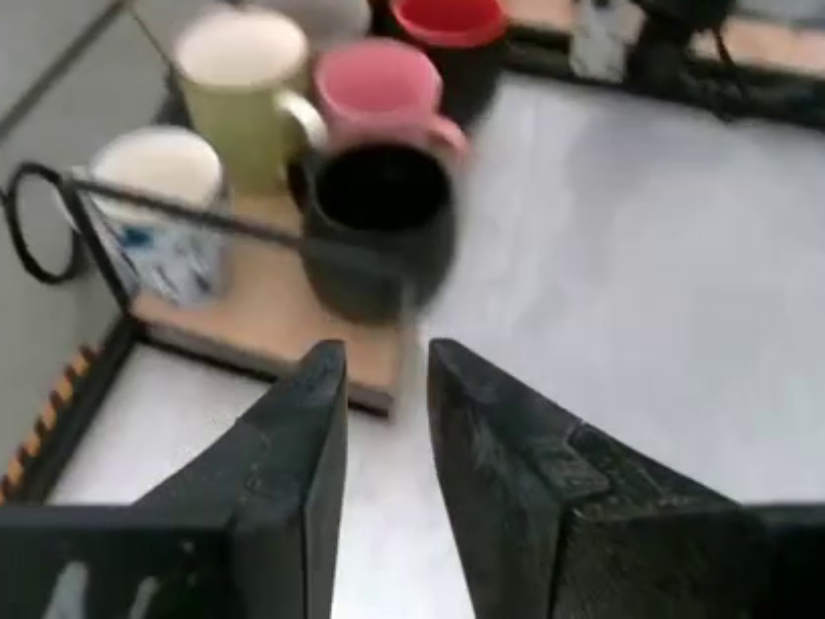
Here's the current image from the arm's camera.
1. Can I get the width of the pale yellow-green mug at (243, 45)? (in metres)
0.08
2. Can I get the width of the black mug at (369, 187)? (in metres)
0.08
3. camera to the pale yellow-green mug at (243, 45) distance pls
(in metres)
0.47
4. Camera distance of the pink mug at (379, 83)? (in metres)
0.49
